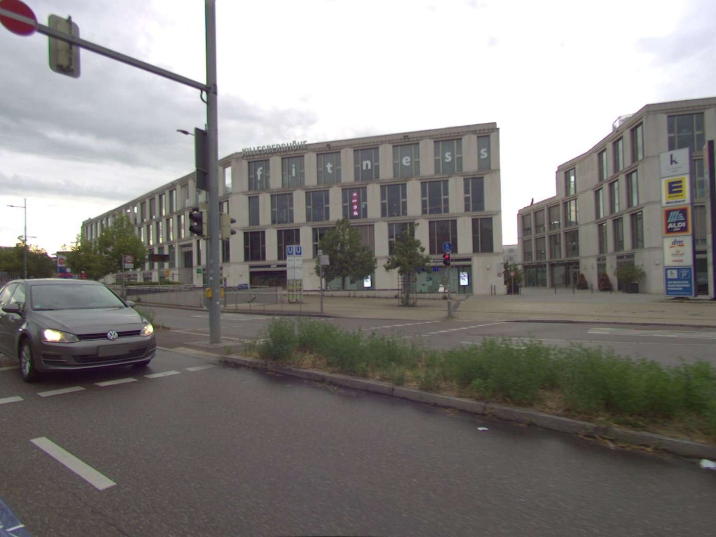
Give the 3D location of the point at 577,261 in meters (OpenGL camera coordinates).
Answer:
(28.27, 0.85, -59.31)

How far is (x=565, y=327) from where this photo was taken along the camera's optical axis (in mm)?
15292

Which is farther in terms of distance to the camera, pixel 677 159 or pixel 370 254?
pixel 370 254

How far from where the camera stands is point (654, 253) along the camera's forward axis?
134ft

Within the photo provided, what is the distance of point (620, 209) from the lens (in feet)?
156

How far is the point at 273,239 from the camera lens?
1955 inches

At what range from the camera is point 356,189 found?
4783cm

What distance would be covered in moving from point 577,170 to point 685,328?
158 ft

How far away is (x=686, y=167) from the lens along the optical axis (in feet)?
97.7

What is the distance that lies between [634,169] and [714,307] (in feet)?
77.9

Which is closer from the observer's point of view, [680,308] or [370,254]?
[680,308]

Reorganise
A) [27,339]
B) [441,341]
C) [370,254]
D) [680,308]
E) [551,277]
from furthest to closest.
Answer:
[551,277], [370,254], [680,308], [441,341], [27,339]

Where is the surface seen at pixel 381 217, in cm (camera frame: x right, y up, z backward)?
(243, 519, -4714)

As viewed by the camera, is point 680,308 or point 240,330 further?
point 680,308

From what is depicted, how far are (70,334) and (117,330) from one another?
2.31 feet

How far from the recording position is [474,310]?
22.9 metres

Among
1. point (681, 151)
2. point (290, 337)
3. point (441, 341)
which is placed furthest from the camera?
point (681, 151)

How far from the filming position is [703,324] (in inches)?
639

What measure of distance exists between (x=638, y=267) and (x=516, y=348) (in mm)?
39692

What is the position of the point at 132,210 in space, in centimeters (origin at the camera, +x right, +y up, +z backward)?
(-4013, 1009, -7705)

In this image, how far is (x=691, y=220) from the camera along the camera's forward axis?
29.6m

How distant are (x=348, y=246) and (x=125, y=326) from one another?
30458 mm

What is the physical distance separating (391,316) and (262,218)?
1295 inches
